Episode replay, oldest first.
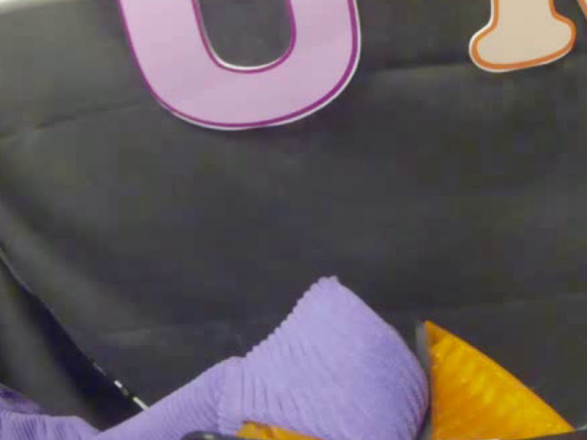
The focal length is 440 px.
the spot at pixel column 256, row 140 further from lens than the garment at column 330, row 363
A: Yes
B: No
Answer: A
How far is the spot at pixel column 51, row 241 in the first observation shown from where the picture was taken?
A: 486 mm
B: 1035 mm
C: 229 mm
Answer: A
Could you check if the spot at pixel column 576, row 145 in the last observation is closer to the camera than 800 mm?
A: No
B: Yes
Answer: B
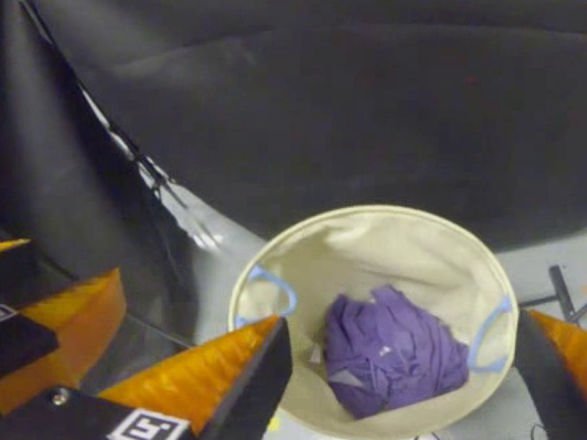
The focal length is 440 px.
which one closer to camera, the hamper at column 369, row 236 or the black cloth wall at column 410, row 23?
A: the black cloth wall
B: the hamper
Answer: A
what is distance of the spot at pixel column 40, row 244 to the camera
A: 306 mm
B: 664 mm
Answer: B
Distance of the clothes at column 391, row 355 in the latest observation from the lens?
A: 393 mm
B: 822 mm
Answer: B
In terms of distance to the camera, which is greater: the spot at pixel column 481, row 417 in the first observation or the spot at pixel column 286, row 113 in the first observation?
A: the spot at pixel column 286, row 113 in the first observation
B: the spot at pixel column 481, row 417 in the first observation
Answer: A
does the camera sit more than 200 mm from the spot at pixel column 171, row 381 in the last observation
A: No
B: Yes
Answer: A
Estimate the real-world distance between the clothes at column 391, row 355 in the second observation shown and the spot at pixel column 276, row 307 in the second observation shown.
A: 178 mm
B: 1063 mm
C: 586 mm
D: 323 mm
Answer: D
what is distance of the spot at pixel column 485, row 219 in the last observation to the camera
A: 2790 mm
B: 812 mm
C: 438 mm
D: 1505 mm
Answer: B
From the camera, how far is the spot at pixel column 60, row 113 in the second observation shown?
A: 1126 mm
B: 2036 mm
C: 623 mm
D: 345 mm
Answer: C
